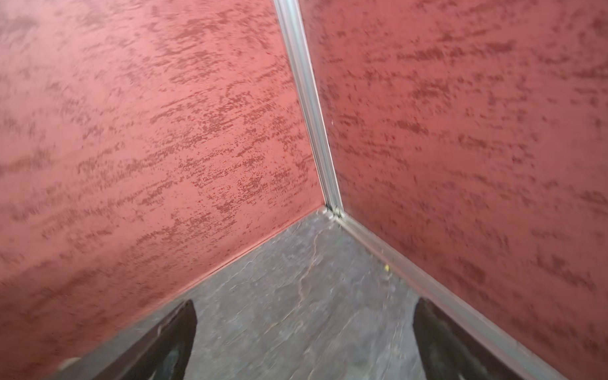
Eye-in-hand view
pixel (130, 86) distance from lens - 13.4in
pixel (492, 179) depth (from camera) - 9.4in
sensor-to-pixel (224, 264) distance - 20.2in
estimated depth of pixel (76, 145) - 13.1in
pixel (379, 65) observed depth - 11.7in
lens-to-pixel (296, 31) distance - 16.1in
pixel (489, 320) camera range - 13.2in
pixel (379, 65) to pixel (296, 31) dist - 7.8in
